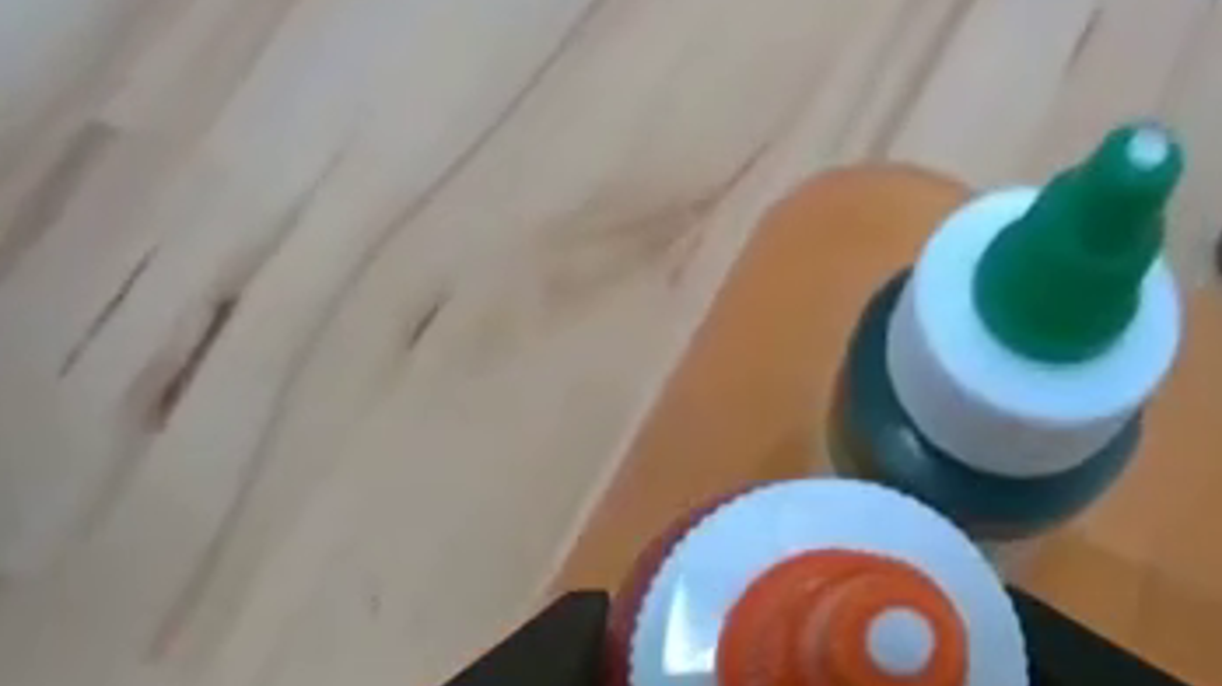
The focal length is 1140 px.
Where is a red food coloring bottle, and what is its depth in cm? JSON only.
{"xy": [831, 677], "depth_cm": 7.5}
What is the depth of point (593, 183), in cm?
23.4
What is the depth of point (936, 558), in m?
0.084
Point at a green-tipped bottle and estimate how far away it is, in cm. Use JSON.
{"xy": [1024, 337], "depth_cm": 10.6}
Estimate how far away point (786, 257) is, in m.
0.229
